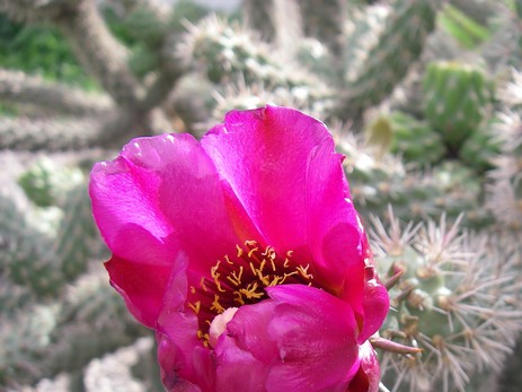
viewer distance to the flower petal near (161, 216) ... 8 inches
